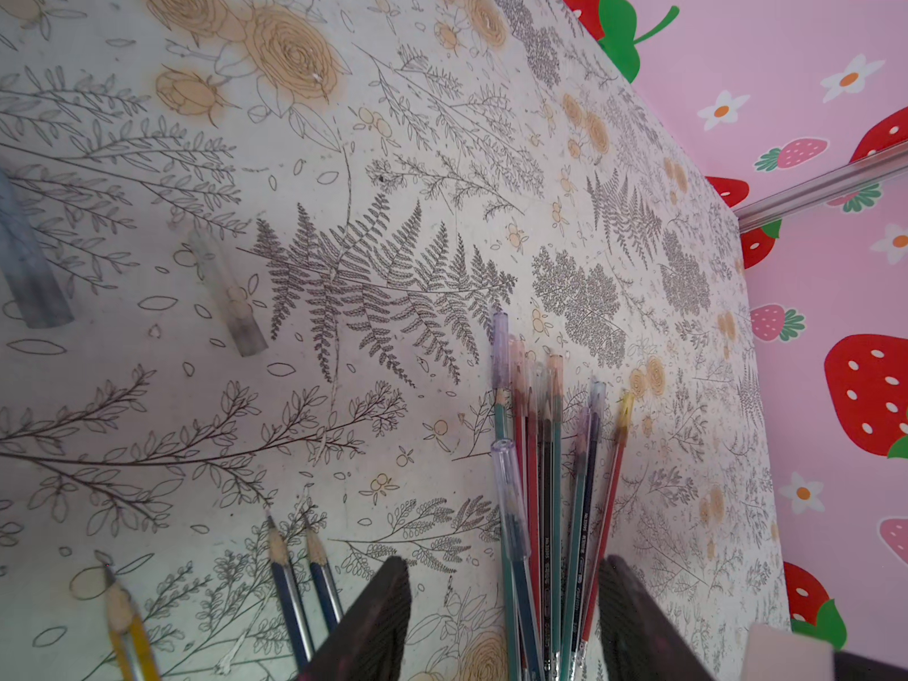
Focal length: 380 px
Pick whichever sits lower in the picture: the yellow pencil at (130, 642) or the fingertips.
The yellow pencil at (130, 642)
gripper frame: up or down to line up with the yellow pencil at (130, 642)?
Down
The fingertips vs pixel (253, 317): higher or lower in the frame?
Lower
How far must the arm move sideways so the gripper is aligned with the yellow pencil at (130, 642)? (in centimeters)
Left: 11.9 cm
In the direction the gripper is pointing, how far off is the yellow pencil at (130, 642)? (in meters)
About 0.006 m
